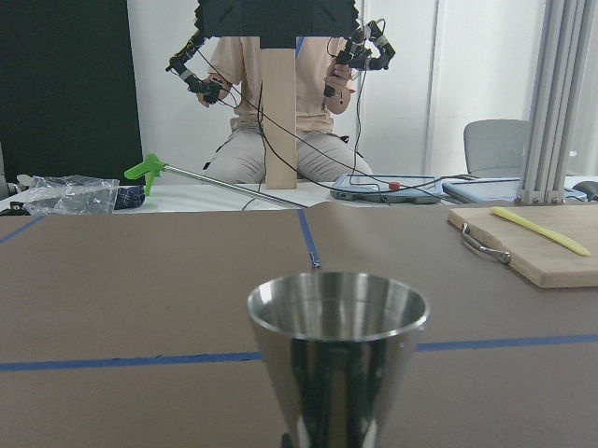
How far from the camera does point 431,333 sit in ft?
1.148

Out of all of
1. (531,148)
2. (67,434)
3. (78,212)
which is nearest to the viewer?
(67,434)

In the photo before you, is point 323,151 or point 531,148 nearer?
point 531,148

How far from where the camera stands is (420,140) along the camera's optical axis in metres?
2.657

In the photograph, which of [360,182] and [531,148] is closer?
[531,148]

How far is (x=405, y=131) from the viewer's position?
8.640ft

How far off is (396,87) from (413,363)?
8.098 feet

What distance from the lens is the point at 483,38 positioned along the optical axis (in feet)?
8.226

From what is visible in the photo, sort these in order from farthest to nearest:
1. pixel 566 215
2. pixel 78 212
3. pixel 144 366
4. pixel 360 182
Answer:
pixel 360 182
pixel 78 212
pixel 566 215
pixel 144 366

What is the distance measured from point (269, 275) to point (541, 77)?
523mm

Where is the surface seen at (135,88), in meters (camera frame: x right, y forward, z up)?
(-0.882, 2.343, 0.747)

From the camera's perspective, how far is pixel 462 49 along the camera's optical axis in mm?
2514

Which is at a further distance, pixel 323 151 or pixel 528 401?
pixel 323 151

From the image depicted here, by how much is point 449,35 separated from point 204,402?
8.785 feet

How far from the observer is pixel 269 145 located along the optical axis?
1.262 m

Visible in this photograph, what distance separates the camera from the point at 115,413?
26.8cm

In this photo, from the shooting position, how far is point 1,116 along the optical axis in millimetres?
2237

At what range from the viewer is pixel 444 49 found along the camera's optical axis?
2.502 metres

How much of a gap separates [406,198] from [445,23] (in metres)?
1.806

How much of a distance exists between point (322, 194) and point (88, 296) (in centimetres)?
87.1

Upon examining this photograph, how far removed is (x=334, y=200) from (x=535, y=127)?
578mm

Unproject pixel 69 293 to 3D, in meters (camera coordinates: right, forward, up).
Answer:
(-0.226, 0.426, -0.066)

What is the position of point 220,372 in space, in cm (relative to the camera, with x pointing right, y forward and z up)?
(-5.5, 30.5, -10.3)
